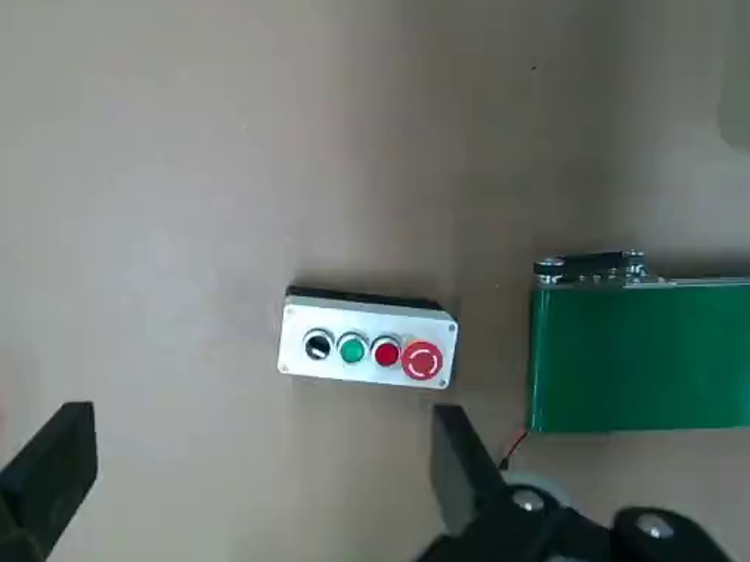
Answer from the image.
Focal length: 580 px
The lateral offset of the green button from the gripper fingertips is 5 cm right.
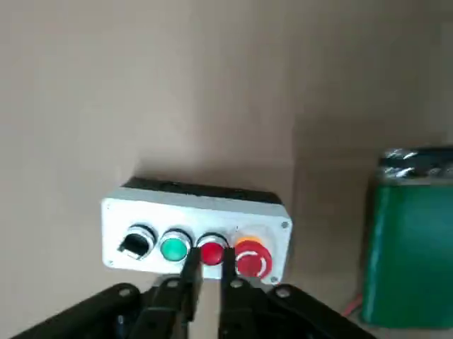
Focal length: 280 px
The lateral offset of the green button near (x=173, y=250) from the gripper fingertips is 4 cm left.
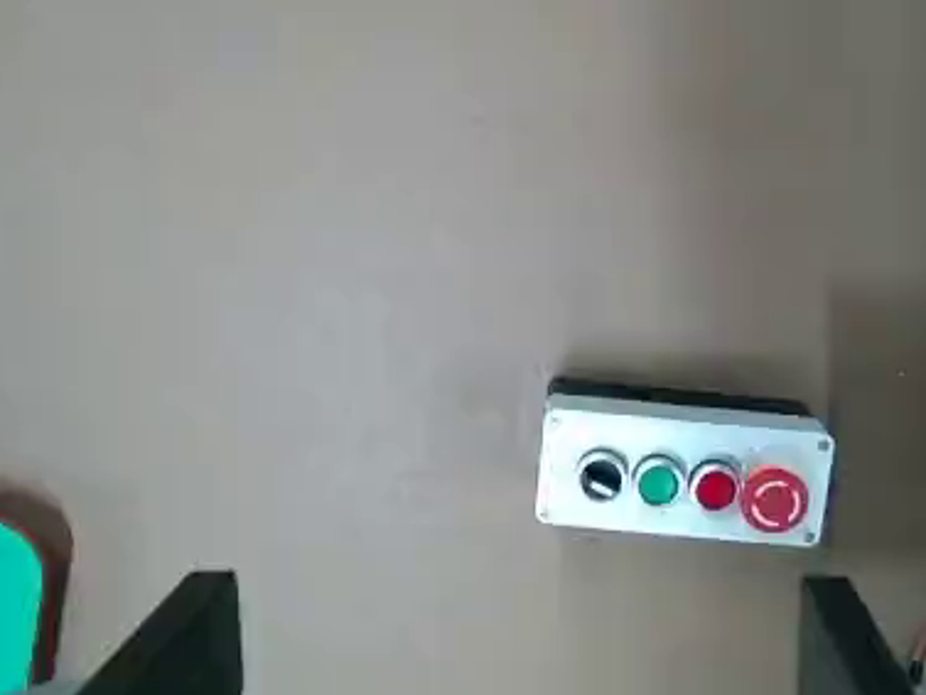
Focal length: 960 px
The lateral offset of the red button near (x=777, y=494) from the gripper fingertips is 12 cm right.
